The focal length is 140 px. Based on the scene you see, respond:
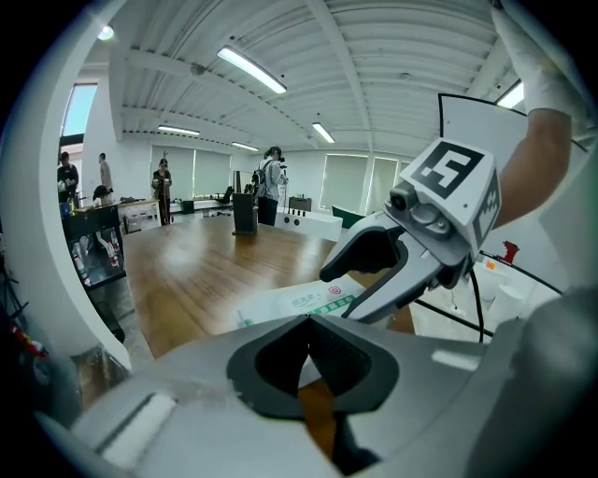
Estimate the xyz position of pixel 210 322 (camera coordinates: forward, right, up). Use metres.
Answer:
(0.159, -0.125, -0.111)

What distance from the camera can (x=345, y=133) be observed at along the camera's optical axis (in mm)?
3227

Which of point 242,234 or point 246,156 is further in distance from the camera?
point 246,156

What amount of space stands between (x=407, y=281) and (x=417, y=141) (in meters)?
4.59

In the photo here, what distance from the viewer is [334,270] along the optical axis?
16.0 cm

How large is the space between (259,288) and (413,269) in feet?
0.78

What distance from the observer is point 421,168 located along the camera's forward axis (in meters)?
0.10

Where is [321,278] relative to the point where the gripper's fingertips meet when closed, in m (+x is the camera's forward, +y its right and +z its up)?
(0.054, 0.016, 0.009)

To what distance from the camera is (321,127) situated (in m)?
2.61

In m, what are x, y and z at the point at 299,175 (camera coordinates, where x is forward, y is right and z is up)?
(4.845, -0.080, 2.412)

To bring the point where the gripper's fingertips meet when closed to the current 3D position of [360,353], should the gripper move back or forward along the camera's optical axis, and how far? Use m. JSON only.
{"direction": "back", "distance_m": 0.057}

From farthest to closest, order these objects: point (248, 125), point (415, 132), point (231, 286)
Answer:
point (248, 125) > point (415, 132) > point (231, 286)

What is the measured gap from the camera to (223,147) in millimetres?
4614

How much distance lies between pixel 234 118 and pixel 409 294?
464.7cm

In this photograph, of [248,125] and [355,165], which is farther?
[355,165]

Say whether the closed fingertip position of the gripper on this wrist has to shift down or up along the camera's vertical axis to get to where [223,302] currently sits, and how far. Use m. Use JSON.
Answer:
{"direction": "down", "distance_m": 0.044}

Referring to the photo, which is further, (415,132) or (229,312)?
(415,132)

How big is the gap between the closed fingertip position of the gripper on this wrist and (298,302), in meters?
0.05

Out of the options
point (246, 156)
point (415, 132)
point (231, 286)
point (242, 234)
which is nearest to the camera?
point (231, 286)

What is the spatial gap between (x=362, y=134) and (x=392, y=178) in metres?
1.61

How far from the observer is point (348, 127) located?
9.493 ft

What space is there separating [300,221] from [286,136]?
354.1cm

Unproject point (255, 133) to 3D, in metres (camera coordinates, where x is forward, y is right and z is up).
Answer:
(3.705, -1.467, 3.479)

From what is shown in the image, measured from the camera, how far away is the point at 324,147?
4.22 m

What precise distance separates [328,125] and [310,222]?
2870 mm

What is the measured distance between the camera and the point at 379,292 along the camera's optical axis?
102 millimetres

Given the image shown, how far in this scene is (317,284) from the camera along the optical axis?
0.19 meters
